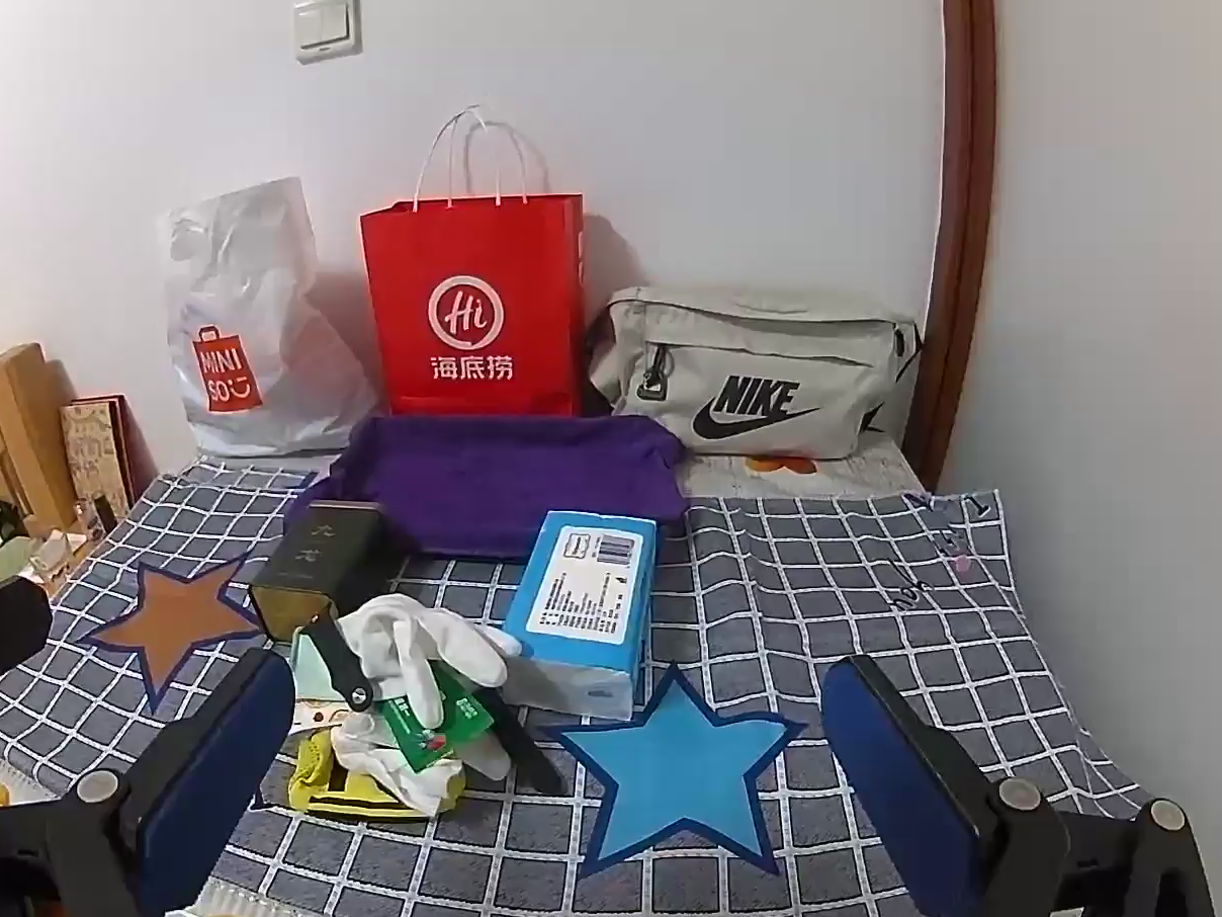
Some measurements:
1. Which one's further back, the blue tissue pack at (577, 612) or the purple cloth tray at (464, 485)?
the purple cloth tray
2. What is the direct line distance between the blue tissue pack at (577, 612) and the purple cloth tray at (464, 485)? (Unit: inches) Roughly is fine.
My estimate is 11 in.
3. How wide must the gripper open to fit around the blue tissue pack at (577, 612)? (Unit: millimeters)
The blue tissue pack at (577, 612): about 93 mm.
